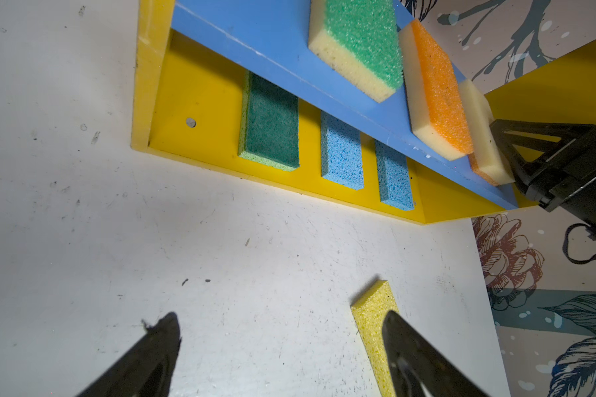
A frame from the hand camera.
Of the two objects the dark green sponge near <269, 138> and the yellow sponge near <490, 164>, the closer one to the fingertips is the dark green sponge.
The sideways direction that takes the gripper toward the light blue sponge near <342, 163> is right.
In this photo, the way the dark green sponge near <269, 138> must go, left or right, to reach the orange sponge near <437, 113> is right.
toward the orange sponge near <437, 113>, the camera-relative depth direction for the light blue sponge near <342, 163>: closer
